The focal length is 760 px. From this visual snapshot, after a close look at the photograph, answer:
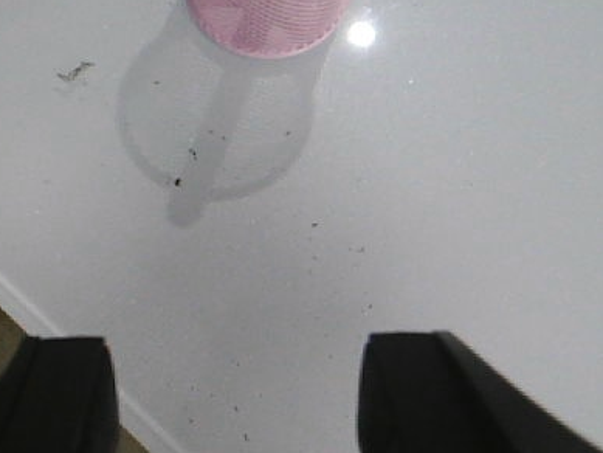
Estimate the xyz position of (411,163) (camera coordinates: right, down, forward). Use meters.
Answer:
(0.051, -0.029, 0.362)

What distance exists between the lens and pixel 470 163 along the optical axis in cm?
36.5

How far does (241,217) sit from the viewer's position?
345mm

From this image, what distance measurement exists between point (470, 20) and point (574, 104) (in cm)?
6.4

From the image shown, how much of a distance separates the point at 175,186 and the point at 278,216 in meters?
0.049

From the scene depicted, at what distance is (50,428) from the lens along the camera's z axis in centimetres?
9.0

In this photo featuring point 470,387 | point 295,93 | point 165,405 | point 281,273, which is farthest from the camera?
point 295,93

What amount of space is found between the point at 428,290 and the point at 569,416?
7.4cm

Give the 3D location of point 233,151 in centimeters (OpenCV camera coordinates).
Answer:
(-3.2, -3.5, 35.4)

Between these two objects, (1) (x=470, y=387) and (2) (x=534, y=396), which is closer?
(1) (x=470, y=387)

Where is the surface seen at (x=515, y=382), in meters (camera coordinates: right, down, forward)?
(0.089, 0.065, 0.338)

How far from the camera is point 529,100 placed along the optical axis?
37.8cm

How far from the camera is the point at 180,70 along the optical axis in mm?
363

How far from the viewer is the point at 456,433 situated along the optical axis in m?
0.094

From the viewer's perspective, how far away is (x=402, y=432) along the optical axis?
94mm

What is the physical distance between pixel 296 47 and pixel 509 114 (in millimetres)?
106

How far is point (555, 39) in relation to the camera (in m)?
0.390

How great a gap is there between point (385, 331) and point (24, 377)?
250mm

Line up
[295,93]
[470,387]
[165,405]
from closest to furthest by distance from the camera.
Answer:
1. [470,387]
2. [165,405]
3. [295,93]

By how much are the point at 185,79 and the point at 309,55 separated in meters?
0.062

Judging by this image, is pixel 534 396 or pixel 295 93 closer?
pixel 534 396

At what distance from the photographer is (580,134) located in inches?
14.79

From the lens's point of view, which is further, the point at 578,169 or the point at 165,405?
the point at 578,169
